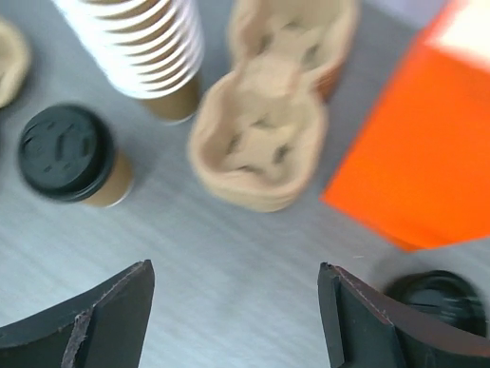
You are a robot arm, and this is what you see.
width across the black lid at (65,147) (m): 0.080
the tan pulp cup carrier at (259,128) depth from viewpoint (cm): 35.5
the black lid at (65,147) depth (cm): 31.5
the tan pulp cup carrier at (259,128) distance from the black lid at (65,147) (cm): 17.3
